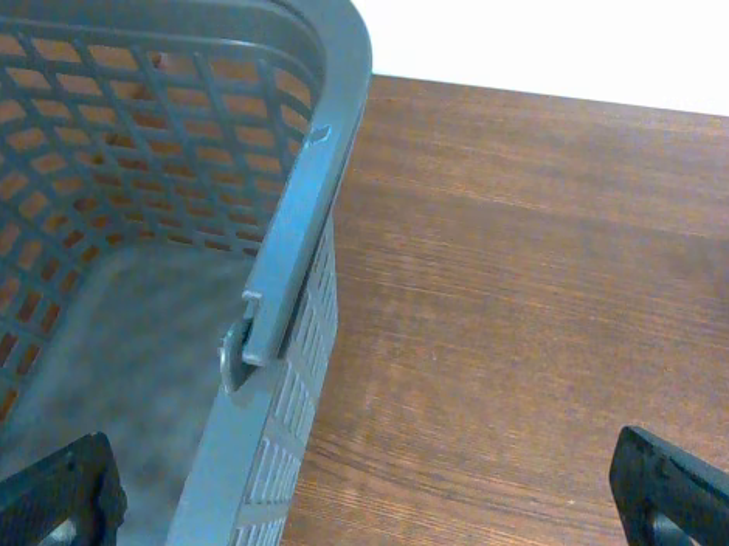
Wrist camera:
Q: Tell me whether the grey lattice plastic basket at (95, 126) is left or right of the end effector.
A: left
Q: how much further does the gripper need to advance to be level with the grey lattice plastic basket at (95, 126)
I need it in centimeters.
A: roughly 27.7 cm
